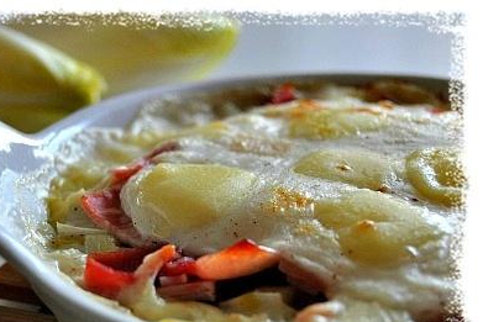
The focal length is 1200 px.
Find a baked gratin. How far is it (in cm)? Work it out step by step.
Position in the image: (273, 217)
Opposite edges: (47, 206), (458, 221)
Span in pixels = √((458 - 47)² + (221 - 206)²) = 411 px
Real span ≈ 15.0 cm
Distance = focal length × real span / span in pixels = 1200 × 15.0 / 411 = 43.8 cm
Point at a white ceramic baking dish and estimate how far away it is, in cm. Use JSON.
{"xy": [79, 311], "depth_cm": 39.0}
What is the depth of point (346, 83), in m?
0.593
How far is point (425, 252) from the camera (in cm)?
40.3
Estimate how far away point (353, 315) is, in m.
0.384
